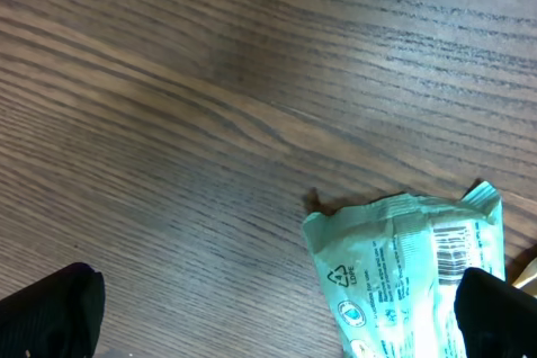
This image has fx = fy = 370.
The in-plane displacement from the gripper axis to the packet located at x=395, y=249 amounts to 52 millimeters to the right and 29 millimeters down.
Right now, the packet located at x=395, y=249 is 76 millimeters from the gripper tips.
